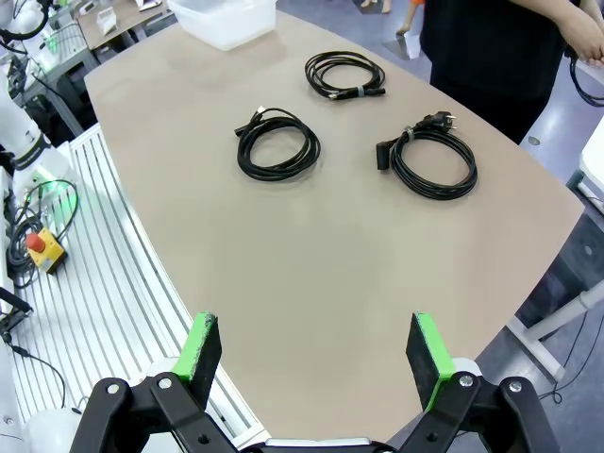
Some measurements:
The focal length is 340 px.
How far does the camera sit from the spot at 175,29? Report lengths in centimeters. roughly 89.2 cm
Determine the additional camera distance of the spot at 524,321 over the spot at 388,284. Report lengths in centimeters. roughly 73.0 cm
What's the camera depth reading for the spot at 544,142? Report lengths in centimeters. roughly 163.8 cm
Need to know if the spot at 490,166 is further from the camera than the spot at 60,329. no
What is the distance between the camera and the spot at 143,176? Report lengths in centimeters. roughly 56.6 cm
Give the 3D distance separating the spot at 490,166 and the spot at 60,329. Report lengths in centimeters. roughly 89.9 cm
